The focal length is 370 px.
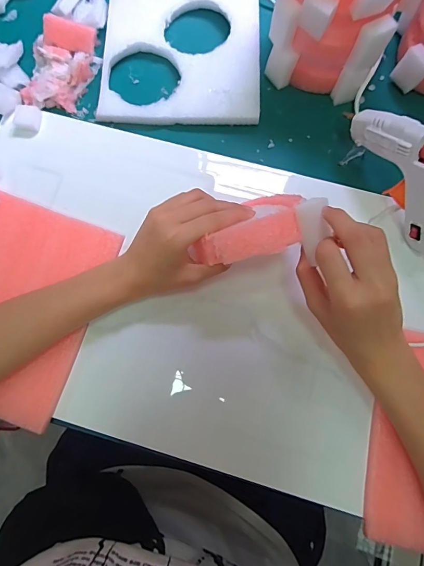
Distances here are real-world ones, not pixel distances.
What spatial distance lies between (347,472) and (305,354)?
0.348 ft

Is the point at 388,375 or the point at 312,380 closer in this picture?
the point at 388,375

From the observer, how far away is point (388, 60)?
1.433 ft

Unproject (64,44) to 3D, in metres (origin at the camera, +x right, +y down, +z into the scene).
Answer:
(-0.168, -0.272, 0.409)

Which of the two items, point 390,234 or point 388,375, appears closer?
point 388,375

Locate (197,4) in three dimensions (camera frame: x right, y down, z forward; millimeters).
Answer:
(-18, -328, 435)

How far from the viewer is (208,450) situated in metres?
0.347

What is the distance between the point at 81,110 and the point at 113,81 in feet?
0.164

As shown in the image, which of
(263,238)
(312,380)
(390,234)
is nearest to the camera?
(263,238)

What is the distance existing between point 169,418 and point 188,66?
0.379 meters

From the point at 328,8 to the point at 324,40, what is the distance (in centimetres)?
4.6

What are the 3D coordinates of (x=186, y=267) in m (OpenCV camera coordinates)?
(-0.022, -0.013, 0.309)

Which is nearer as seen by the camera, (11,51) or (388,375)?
(388,375)

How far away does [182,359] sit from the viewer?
0.361 m

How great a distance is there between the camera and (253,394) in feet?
1.147

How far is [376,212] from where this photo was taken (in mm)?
387

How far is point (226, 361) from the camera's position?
35.9 cm

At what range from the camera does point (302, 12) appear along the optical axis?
0.337 metres

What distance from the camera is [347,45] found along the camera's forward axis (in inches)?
14.35

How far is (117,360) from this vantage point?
1.151ft

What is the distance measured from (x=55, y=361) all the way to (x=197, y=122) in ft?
0.951

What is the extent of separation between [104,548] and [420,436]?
25.9 cm

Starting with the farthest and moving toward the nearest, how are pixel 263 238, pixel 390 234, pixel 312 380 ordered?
pixel 390 234
pixel 312 380
pixel 263 238
